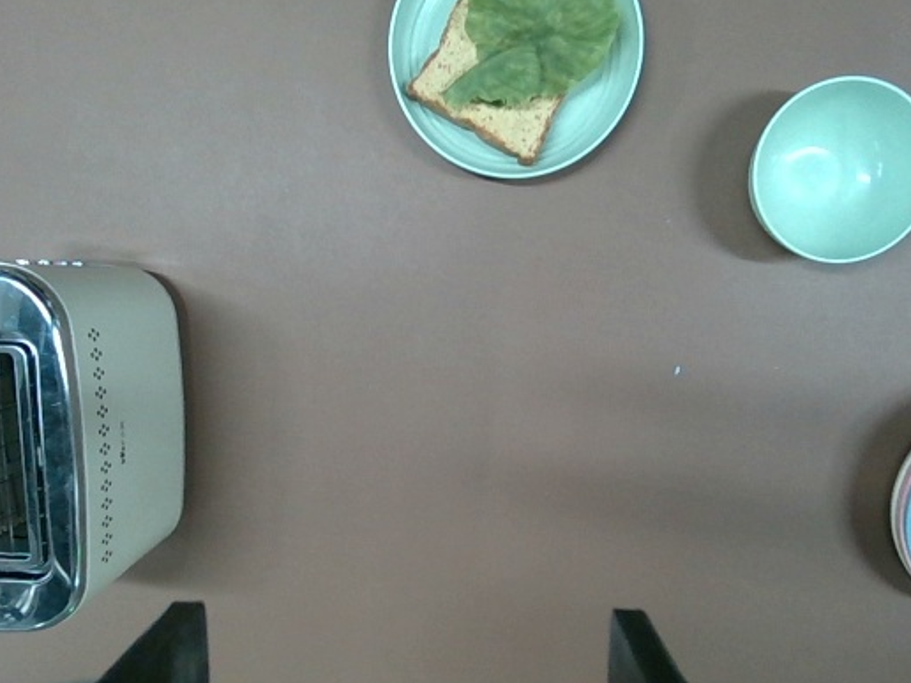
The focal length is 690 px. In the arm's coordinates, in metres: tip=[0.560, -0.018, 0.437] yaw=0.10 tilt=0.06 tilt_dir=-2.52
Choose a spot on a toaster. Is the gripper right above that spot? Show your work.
Toaster: pixel (52, 357)
Going straight down, the gripper lands at: (466, 399)
Offset right in the picture ≈ -0.260 m
Offset up in the picture ≈ 0.052 m
Picture right, in the arm's axes = (cos(yaw), sin(yaw)) = (cos(0.10), sin(0.10)) = (0.995, 0.100)
Picture up, in the arm's axes = (-sin(yaw), cos(yaw)) = (-0.100, 0.995)
Move = offset right × picture right + offset up × picture up = -0.260 × (0.995, 0.100) + 0.052 × (-0.100, 0.995) = (-0.264, 0.026) m
Target = tip + move = (0.560, -0.018) + (-0.264, 0.026) = (0.296, 0.008) m
Length of the move = √((-0.264)² + 0.026²) = 0.265 m
Lined up (within 0.02 m)? 0.265 ≥ 0.02, so no
